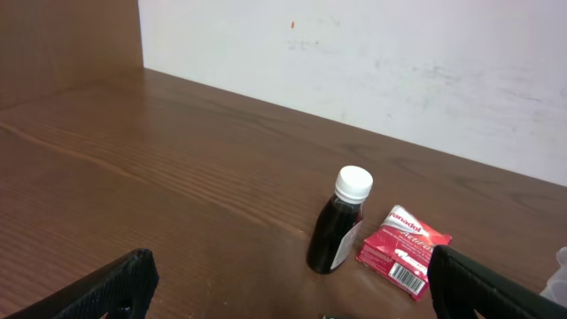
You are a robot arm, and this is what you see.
How far does the camera sit from the spot at pixel (247, 67)?
The camera is 61.5 cm from the spot at pixel (247, 67).
Compare the depth of the spot at pixel (198, 99) and the spot at pixel (190, 220); which is closer to the camera?
The spot at pixel (190, 220) is in front.
How far into the scene is the spot at pixel (386, 295), counting from the camera?
It's roughly 28.3 cm from the lens.
From where the camera stands, is the spot at pixel (106, 244) or the spot at pixel (447, 181) closer?
Closer: the spot at pixel (106, 244)
